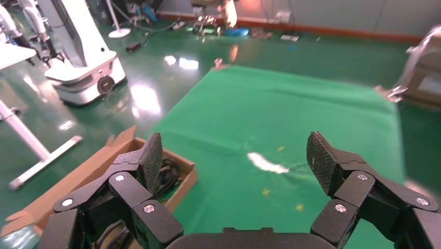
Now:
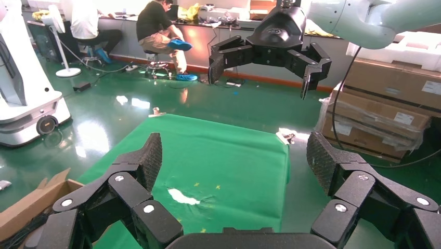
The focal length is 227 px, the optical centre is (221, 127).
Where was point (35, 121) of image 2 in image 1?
[96, 81]
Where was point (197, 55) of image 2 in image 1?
[248, 5]
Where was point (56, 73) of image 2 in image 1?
[109, 35]
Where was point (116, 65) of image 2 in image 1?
[163, 23]
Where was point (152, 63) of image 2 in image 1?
[200, 19]
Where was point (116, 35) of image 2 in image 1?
out of view
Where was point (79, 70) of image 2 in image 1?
[129, 30]
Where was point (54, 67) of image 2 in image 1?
[106, 29]
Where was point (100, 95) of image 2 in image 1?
[150, 55]
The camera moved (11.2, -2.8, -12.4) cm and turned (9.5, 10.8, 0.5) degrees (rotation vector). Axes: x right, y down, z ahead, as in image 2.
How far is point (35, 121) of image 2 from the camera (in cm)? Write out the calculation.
Match in image 1: (96, 81)
Lens distortion: small
With the camera's turn undone = (96, 81) rotated by (-9.5, -10.8, -0.5) degrees = (36, 117)
Parallax in y = 117 - 121 = -4 px, too small to triangulate
Estimated depth ~ 202.9 cm
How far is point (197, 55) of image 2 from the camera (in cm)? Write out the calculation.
Match in image 1: (248, 5)
Lens distortion: small
With the camera's turn undone = (248, 5) rotated by (-9.5, -10.8, -0.5) degrees = (204, 50)
Parallax in x = 204 - 197 = 7 px, too small to triangulate
Estimated depth ~ 342.4 cm
